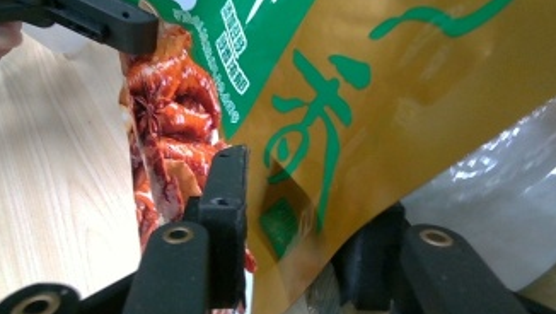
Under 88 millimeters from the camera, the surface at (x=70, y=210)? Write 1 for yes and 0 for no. 0
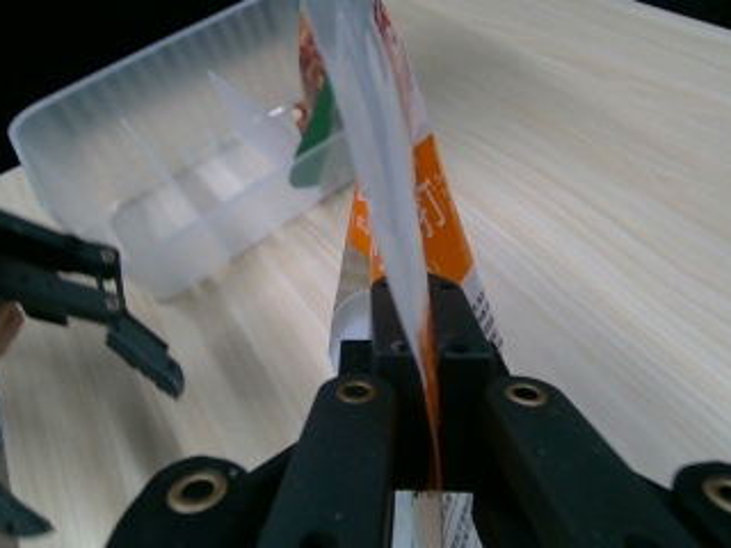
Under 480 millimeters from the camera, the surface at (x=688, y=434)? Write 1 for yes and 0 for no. 1
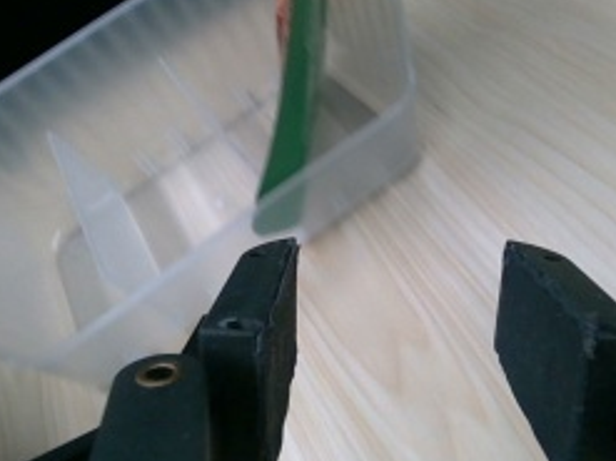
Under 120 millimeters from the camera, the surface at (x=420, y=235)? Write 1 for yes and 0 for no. 0
